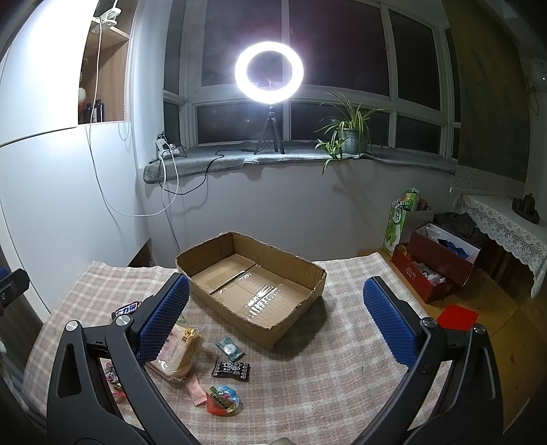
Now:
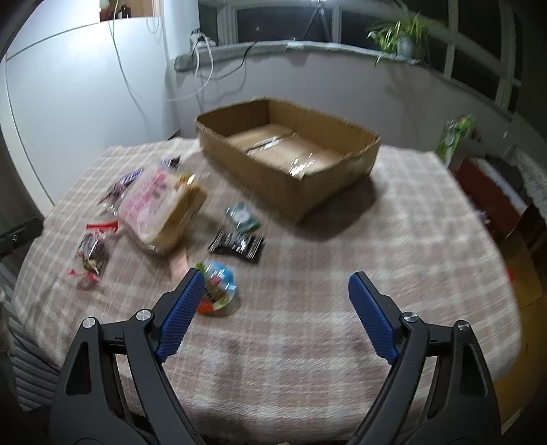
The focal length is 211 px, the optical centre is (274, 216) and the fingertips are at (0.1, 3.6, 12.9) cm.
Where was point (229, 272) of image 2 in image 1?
[233, 390]
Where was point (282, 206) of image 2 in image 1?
[257, 340]
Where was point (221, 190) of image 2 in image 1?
[208, 326]
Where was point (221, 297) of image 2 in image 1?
[231, 405]
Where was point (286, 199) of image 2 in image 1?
[260, 336]
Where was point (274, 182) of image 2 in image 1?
[250, 328]
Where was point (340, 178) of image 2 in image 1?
[297, 314]
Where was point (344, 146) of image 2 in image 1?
[298, 277]
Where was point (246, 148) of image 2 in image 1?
[220, 285]
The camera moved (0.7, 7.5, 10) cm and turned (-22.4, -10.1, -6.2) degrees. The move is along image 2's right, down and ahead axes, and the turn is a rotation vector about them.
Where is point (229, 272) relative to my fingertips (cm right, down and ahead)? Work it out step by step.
In image 1: (233, 390)
Lens distortion: too large to triangulate
Depth by eye ≈ 16.2 cm
Right of the camera ≈ -3.7 cm
Down from the camera ≈ 4.5 cm
Offset = (right, down, depth) - fingertips = (-3.7, 4.5, 16.2) - (0.1, 3.6, 12.9) = (-3.8, 0.9, 3.3) cm
Between the fingers? no
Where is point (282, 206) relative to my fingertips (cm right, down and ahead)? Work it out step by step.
In image 1: (257, 340)
Lens distortion: too large to triangulate
Depth by eye ≈ 21.9 cm
Right of the camera = (x - centre x) * depth / focal length = (282 - 274) * 21.9 / 211 = 0.8 cm
Down from the camera = (y - centre y) * depth / focal length = (206 - 216) * 21.9 / 211 = -1.0 cm
Offset = (right, down, depth) - fingertips = (0.8, -1.0, 21.9) - (0.1, 3.6, 12.9) = (0.7, -4.6, 9.0) cm
Between the fingers? no
